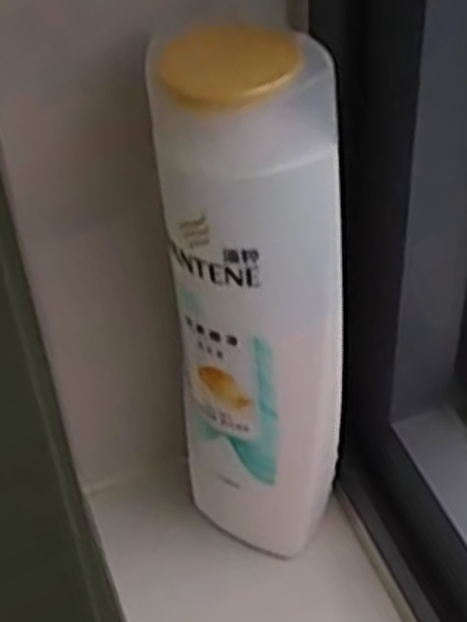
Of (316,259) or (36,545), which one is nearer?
(316,259)

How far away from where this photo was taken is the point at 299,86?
28.7 cm

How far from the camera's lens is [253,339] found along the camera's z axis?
1.111ft

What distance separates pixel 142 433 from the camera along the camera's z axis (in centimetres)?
69.7

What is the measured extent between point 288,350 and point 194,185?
0.072 metres

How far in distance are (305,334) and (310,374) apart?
0.065ft

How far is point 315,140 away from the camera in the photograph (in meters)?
0.295

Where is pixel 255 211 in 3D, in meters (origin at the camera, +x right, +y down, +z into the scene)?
(0.007, -0.030, 0.303)

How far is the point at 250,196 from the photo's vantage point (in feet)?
0.987

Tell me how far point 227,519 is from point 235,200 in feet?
0.534

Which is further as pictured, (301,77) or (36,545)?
(36,545)

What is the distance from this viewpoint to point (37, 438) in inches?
42.56

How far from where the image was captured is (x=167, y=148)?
30.3cm

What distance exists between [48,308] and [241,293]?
323mm

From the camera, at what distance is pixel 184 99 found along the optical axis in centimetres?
28.5

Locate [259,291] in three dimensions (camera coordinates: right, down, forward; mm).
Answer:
(9, -6, 325)

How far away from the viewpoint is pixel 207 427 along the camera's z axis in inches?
14.98

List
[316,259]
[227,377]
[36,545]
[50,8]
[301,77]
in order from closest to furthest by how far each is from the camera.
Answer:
[301,77] → [316,259] → [227,377] → [50,8] → [36,545]

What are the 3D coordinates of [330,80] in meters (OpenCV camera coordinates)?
(0.028, -0.065, 0.290)

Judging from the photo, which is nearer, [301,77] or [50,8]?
[301,77]

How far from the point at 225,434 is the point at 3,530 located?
0.851 metres

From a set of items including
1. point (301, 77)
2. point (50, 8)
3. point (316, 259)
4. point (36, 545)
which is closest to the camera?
point (301, 77)

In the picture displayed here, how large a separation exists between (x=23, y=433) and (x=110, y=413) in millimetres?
414
